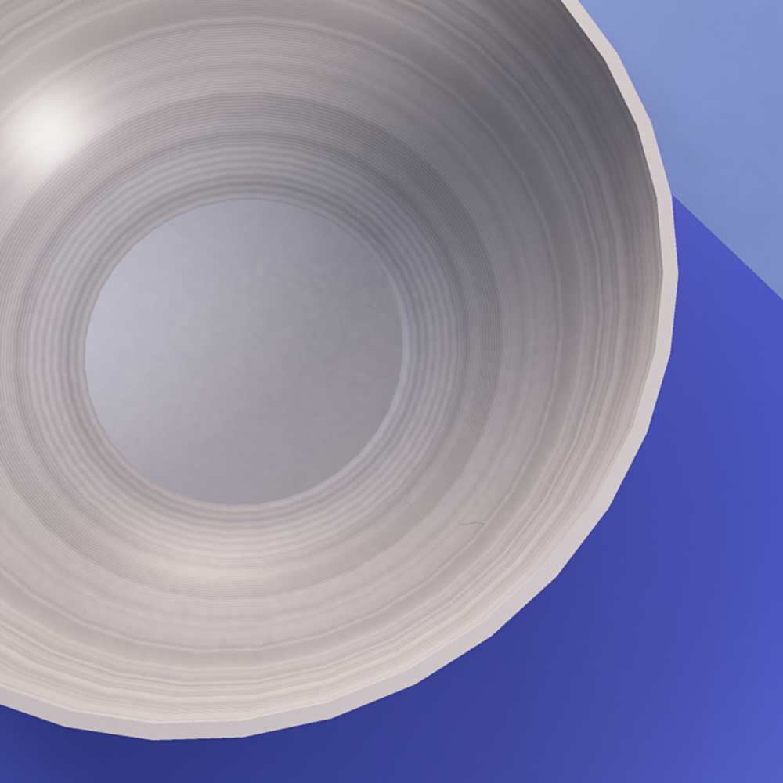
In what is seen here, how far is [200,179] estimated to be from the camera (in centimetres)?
37.8

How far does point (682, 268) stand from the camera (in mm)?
373

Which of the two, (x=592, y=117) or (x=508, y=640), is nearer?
(x=592, y=117)

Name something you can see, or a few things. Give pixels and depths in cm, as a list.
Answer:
- bowl [308,343]: 36.7 cm

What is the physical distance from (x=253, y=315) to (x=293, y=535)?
0.057 meters

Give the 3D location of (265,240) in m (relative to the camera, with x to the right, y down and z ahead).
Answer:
(-0.032, -0.038, 0.375)

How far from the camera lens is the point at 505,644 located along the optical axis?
0.350 m

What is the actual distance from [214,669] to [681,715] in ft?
0.364

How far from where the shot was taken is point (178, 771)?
0.345 metres

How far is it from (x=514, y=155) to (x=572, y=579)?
10.2 cm

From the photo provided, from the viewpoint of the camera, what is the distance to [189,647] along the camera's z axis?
0.324 meters

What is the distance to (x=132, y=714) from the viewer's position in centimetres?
28.4

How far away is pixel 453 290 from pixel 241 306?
0.053m

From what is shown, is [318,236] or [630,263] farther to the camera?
[318,236]

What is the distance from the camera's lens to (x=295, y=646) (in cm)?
32.1

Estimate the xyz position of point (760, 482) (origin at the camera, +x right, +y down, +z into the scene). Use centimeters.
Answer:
(9.0, 2.2, 35.8)

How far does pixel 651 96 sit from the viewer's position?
2.423ft

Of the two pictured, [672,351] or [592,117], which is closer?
[592,117]
